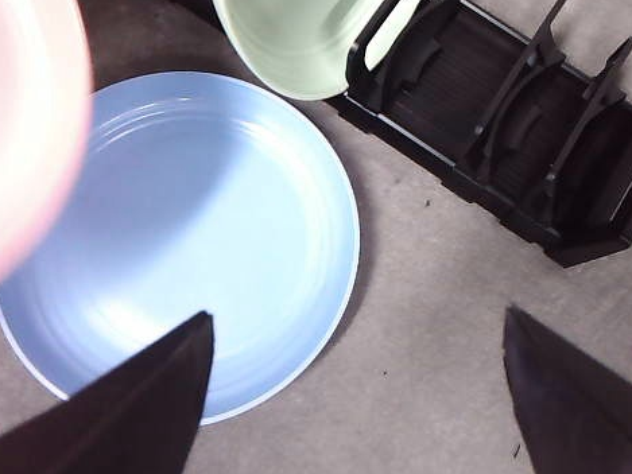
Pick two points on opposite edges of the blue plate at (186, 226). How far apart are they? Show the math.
Real span: about 17.4 cm
Edges: (71, 196), (333, 332)
Span in pixels = sqrt((333 - 71)^2 + (332 - 196)^2) = 295 px
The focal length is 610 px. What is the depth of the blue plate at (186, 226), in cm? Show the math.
Distance from the camera = focal length * real span / span in pixels = 610 * 17.4 / 295 = 36.0 cm
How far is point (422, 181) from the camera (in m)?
0.391
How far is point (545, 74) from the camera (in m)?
0.400
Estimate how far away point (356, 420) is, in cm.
34.8
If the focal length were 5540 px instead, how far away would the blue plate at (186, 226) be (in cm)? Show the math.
Distance from the camera = focal length * real span / span in pixels = 5540 * 17.4 / 295 = 326.8 cm
